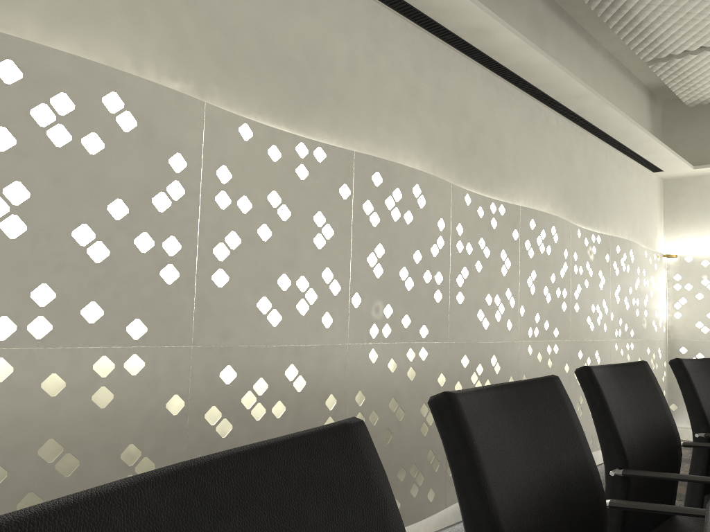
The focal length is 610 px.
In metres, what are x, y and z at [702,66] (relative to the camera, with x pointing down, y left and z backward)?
(-1.26, -2.20, -3.89)

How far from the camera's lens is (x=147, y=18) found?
159 cm

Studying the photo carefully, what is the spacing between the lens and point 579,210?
366 centimetres

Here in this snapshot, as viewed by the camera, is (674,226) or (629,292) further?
(674,226)

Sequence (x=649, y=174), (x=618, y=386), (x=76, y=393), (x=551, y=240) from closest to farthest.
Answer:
(x=76, y=393) < (x=618, y=386) < (x=551, y=240) < (x=649, y=174)

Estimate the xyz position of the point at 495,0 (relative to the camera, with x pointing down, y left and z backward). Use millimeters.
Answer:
(-1285, -678, -2971)

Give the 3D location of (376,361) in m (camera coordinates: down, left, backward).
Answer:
(0.34, -0.08, -2.16)

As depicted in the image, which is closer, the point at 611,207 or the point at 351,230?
the point at 351,230

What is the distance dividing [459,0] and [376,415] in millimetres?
1548

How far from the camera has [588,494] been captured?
1004mm

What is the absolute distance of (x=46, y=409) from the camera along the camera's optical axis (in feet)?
4.38

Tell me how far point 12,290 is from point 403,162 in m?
1.50

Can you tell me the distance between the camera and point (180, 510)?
1.21ft

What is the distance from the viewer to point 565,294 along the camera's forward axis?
11.4 ft

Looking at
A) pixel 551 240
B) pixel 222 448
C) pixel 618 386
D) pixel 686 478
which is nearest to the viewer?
pixel 686 478

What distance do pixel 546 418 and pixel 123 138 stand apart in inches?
44.1

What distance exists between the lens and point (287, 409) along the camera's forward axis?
1816 millimetres

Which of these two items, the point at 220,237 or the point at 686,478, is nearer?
the point at 686,478

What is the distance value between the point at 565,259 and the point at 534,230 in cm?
40

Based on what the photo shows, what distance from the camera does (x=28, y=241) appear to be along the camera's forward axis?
1.31 meters

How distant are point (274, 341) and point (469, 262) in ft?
3.70

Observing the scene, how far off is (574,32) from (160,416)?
10.9ft

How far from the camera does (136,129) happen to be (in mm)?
1484
